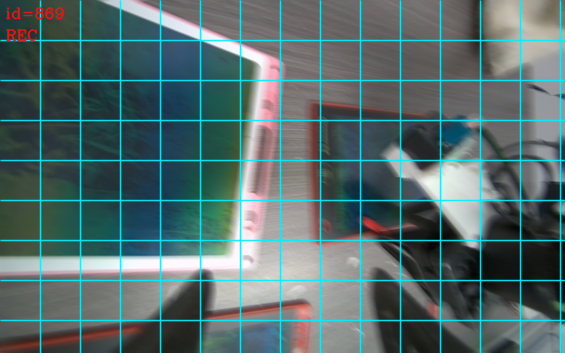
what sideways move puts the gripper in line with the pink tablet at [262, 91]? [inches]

0.8 inches left

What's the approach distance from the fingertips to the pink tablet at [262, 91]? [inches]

5.5 inches

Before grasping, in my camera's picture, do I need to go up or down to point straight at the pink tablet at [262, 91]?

up

